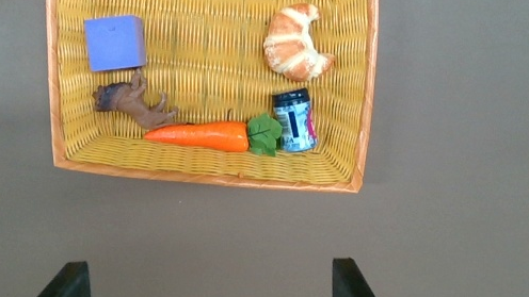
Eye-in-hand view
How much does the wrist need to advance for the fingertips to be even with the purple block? 34.9 centimetres
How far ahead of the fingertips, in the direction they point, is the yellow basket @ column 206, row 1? 40.5 centimetres
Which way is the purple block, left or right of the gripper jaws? Left
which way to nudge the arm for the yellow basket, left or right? Left
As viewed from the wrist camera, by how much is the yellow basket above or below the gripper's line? 16.5 centimetres up
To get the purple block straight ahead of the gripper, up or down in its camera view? Up
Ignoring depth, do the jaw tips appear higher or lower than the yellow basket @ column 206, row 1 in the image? Lower
